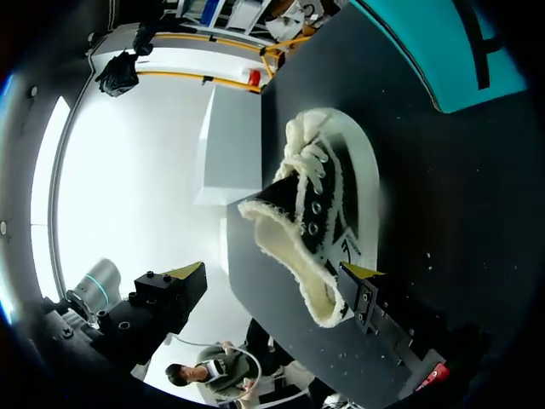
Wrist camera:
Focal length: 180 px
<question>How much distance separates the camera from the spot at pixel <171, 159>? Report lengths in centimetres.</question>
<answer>Its depth is about 138.9 cm.</answer>
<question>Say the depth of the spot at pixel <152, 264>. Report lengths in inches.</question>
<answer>Depth: 48.3 in.</answer>
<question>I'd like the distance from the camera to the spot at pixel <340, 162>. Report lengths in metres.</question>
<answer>Close to 0.160 m.</answer>
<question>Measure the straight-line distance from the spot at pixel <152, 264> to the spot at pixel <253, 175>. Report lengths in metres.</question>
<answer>Close to 1.411 m.</answer>
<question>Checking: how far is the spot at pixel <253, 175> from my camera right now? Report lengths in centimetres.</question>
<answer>It's about 43.1 cm away.</answer>
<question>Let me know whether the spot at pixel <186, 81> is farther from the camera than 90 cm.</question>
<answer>Yes.</answer>
